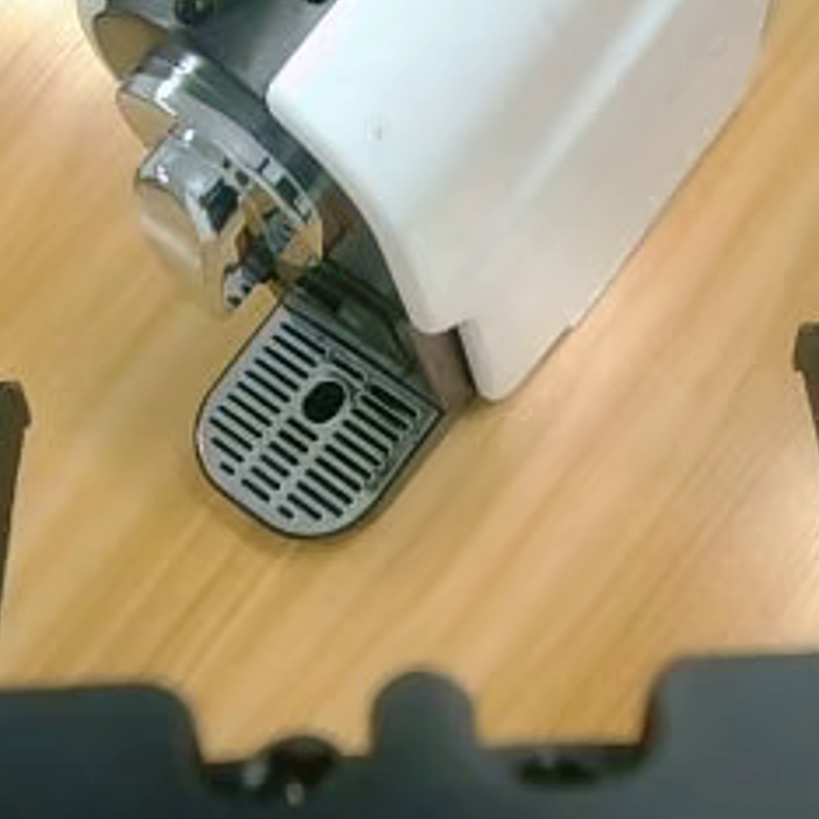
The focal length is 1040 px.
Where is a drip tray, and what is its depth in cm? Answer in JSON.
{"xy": [309, 428], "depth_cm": 40.3}
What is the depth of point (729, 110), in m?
0.425
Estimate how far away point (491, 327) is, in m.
0.346
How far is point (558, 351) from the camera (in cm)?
42.2
